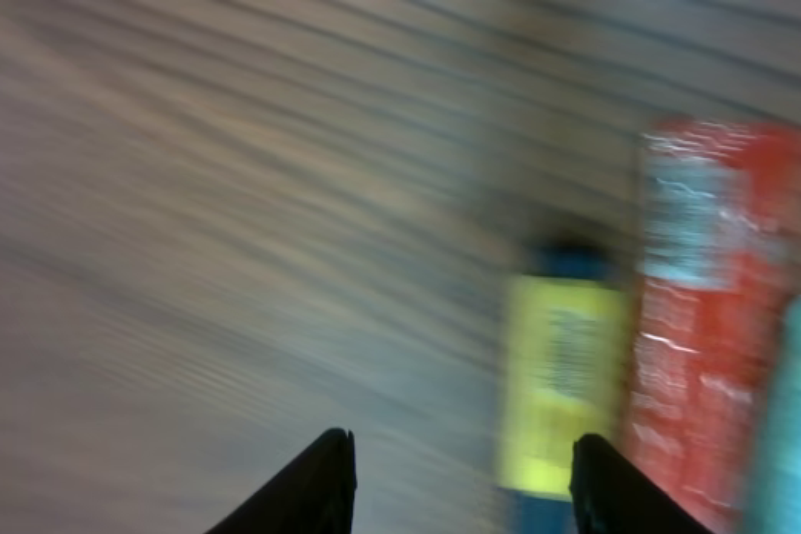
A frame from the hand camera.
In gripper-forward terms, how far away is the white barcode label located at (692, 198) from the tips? 6.0cm
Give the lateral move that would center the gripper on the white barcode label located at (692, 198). Right: 6.1cm
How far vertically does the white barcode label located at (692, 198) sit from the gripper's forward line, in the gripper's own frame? Up: 3.4cm
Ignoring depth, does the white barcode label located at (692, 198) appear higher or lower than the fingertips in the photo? Higher
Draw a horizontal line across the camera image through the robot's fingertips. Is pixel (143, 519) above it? No
